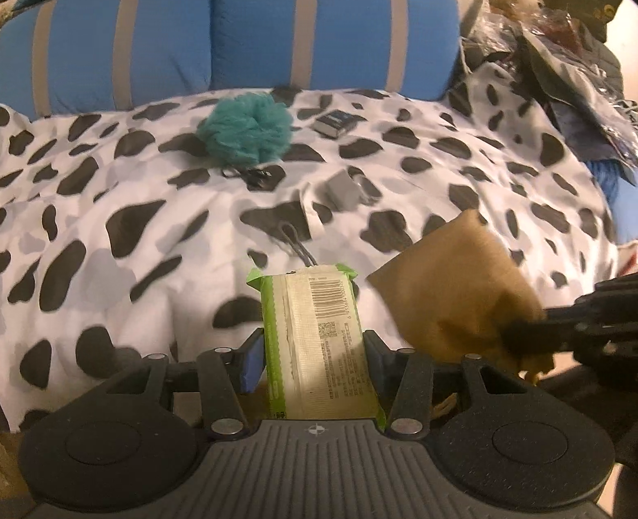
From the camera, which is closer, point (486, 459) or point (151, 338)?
point (486, 459)

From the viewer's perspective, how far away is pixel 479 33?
1.823 feet

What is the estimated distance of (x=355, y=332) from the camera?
0.144m

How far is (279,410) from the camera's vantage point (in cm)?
12.0

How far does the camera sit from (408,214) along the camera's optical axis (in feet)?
1.231

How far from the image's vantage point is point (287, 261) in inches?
11.95

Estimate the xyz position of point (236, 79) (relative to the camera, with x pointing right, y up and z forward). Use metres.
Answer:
(-0.178, 0.394, 0.564)

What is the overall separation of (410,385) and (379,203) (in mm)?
328

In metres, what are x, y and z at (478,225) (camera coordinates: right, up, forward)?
(0.111, 0.024, 0.190)

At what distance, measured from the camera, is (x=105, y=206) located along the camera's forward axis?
309 mm

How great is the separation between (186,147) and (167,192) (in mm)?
99

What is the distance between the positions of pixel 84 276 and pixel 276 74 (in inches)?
21.51

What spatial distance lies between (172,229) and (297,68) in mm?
473

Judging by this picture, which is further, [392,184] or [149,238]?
[392,184]

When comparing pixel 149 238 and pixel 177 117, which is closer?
pixel 149 238

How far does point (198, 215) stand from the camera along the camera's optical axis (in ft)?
1.059

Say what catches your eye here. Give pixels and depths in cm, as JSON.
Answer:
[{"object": "teal bath puff", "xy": [247, 131], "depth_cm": 34.9}, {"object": "green tissue pack", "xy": [319, 342], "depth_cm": 13.9}, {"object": "spotted blanket", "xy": [114, 239], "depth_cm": 28.6}, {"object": "blue cushions", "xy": [278, 39], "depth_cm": 51.4}]

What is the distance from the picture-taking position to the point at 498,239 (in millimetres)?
360
